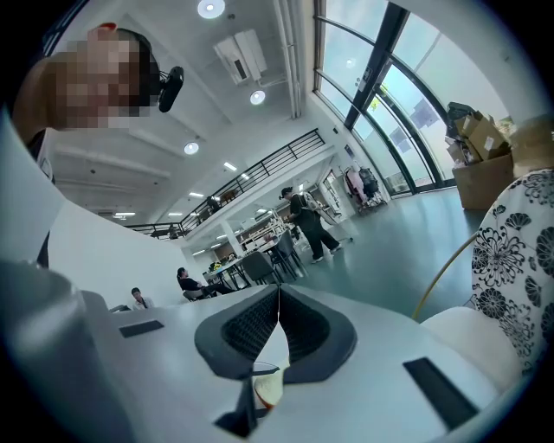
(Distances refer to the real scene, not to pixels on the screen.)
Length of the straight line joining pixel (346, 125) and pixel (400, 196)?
The distance from pixel (346, 125) to pixel (400, 196) is 2500 millimetres.

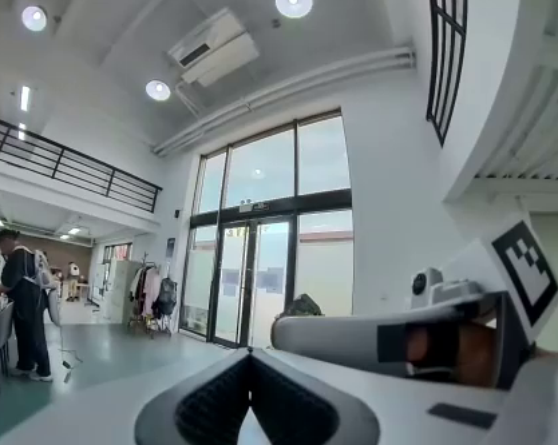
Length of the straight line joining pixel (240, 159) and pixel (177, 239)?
The distance from pixel (240, 159) to pixel (177, 239) is 2182 millimetres.

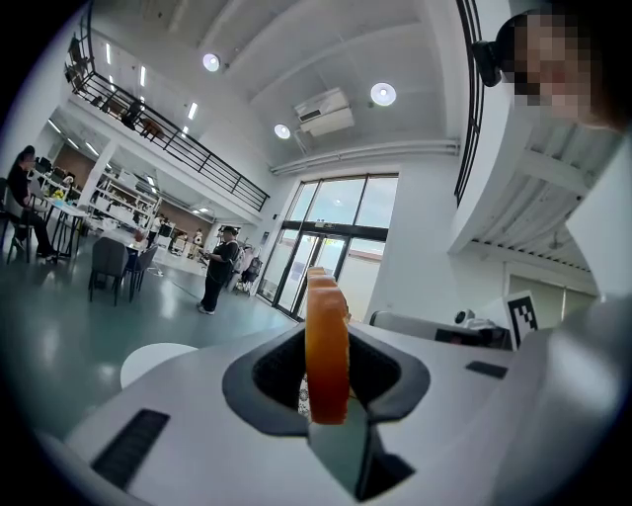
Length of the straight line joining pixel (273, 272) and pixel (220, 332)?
The distance from pixel (273, 272) to pixel (220, 332) is 2684 millimetres.

